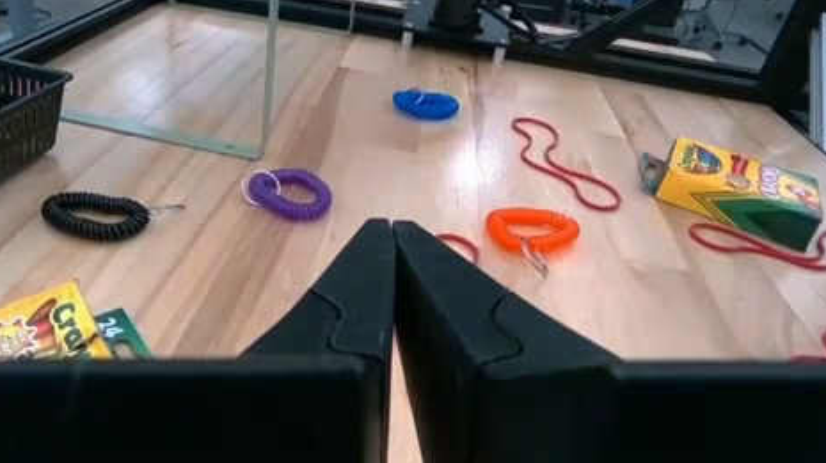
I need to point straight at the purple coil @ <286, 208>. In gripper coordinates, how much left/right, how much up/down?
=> It's 4.4 cm to the left and 10.1 cm down.
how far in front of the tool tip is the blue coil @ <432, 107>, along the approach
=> 39.8 cm more.
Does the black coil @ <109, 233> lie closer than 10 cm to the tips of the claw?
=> No
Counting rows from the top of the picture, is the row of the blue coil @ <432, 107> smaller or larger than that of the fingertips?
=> The row number is smaller for the blue coil @ <432, 107>.
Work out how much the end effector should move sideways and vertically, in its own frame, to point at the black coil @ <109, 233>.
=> The sideways and vertical offset from the gripper's axis to the black coil @ <109, 233> is 13.9 cm to the left and 9.6 cm down.
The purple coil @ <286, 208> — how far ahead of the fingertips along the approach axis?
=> About 22.9 cm along the axis.
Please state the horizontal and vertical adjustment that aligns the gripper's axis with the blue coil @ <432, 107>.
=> The alignment correction needed for the blue coil @ <432, 107> in the gripper's own frame is 7.0 cm to the right and 8.3 cm down.
